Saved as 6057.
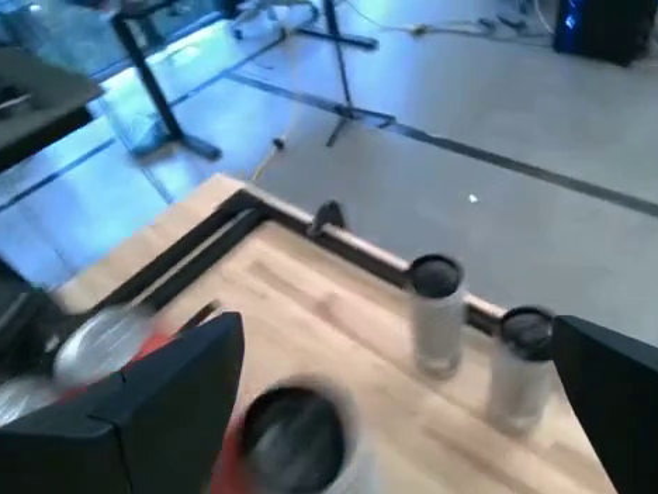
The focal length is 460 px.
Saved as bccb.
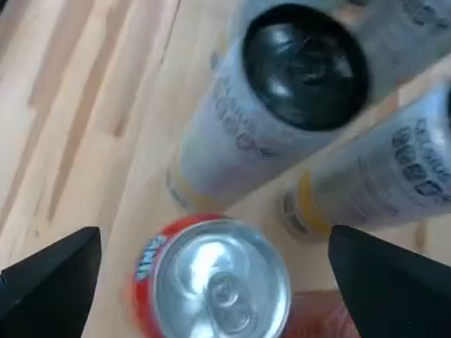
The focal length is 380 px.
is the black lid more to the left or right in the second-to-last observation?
Right.

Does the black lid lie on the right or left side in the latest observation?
Right.

